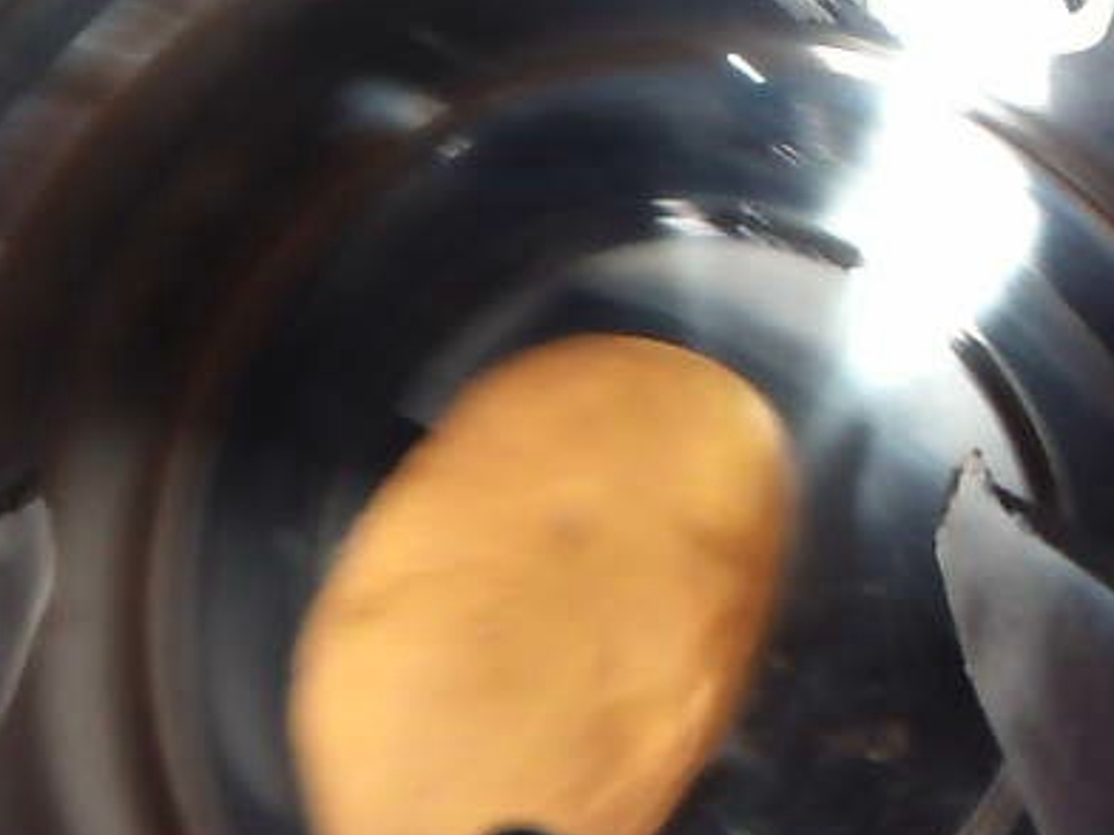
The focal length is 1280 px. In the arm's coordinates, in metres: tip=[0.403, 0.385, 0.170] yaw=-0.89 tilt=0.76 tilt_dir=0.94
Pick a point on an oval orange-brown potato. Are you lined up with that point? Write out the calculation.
Oval orange-brown potato: pixel (549, 629)
Where the gripper would land if lowered vertically: (566, 552)
Offset right in the image ≈ -0.003 m
Offset up in the image ≈ -0.010 m
Image right, in the arm's axes = (cos(yaw), sin(yaw)) = (cos(-0.89), sin(-0.89)) = (0.629, -0.777)
Image up, in the arm's axes = (-sin(yaw), cos(yaw)) = (0.777, 0.629)
Move = offset right × image right + offset up × image up = -0.003 × (0.629, -0.777) + (-0.010) × (0.777, 0.629) = (-0.010, -0.004) m
Goal = tip + move = (0.403, 0.385) + (-0.010, -0.004) = (0.393, 0.381) m
Length of the move = √((-0.010)² + (-0.004)²) = 0.011 m
Lined up (within 0.02 m)? 0.011 < 0.02, so yes
